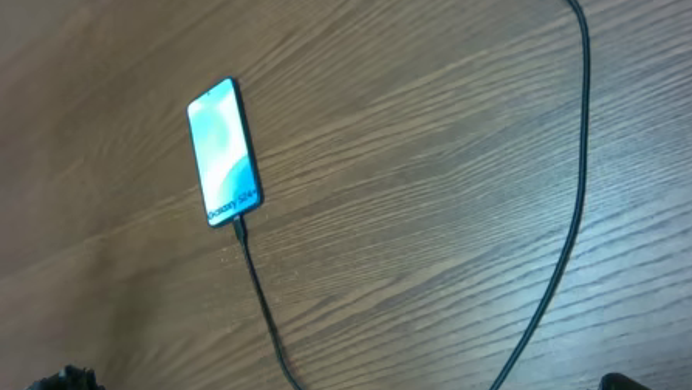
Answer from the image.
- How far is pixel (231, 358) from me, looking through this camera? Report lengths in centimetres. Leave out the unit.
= 50.3
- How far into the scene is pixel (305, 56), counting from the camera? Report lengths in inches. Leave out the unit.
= 20.7
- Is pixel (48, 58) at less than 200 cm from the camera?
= Yes
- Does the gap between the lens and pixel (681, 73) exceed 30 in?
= No
